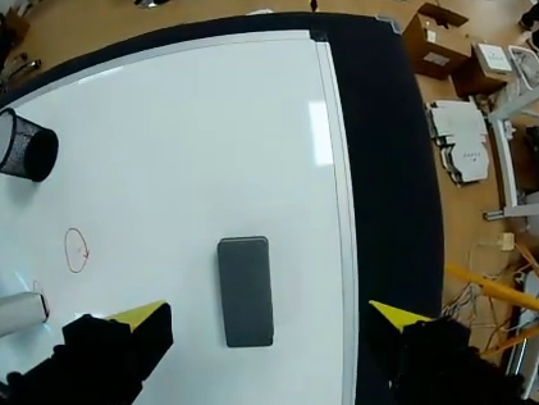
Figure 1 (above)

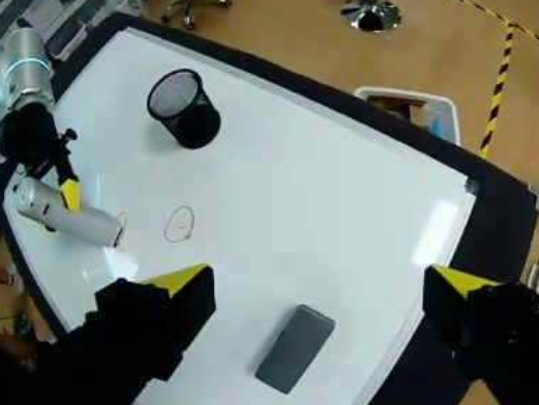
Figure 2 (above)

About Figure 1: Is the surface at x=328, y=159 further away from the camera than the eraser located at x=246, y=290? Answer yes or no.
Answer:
Yes.
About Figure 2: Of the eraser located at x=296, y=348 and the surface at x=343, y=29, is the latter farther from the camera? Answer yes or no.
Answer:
Yes.
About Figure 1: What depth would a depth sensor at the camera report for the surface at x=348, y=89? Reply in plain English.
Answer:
Around 30.4 centimeters.
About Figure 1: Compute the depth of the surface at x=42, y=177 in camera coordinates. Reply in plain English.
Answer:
Around 29.0 centimeters.
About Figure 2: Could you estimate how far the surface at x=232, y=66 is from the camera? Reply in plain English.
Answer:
It's 49.8 centimeters away.
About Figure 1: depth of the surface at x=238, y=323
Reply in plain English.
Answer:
About 24.4 centimeters from the camera.
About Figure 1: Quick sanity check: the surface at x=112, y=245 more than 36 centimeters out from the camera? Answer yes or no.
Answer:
No.
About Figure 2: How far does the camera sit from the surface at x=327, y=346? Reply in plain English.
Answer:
It's 34.0 centimeters away.
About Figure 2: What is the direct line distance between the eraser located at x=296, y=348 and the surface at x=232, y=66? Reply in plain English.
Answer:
roughly 46.6 centimeters
